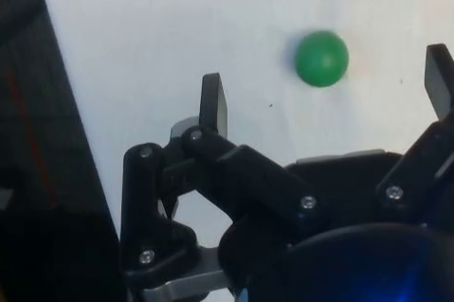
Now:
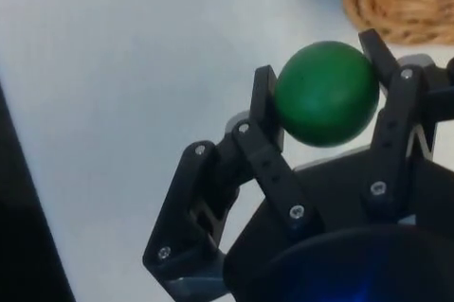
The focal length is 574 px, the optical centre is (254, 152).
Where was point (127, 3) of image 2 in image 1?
out of view
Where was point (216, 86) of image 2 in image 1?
[239, 34]
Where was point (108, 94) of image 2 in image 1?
[148, 45]
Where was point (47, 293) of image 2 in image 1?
[104, 289]
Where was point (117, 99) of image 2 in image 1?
[155, 50]
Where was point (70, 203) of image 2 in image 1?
[118, 150]
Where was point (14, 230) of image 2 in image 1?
[75, 232]
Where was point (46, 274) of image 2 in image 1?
[104, 272]
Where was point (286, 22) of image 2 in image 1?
out of view
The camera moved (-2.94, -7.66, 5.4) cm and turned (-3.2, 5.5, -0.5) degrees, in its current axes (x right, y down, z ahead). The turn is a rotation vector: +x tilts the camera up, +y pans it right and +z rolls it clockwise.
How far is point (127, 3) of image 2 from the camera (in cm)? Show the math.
In image 1: out of view, so can't triangulate
Depth by eye ≈ 37.8 cm
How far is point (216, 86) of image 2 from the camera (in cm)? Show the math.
In image 1: (239, 34)
Lens distortion: small
With the camera's turn undone = (239, 34) rotated by (3.2, -5.5, 0.5) degrees = (184, -1)
Disparity in y = -1 − 86 = -87 px
Pixels from centre = -1 − 152 = -153 px
Depth = (focal length × move down − pixels from centre × move ahead) / disparity = (574 × (-7.66) − (-153) × 5.4) / (-87) = (-4396.84 − (-826.2)) / (-87) = -3570.64 / (-87) = 41.0 cm
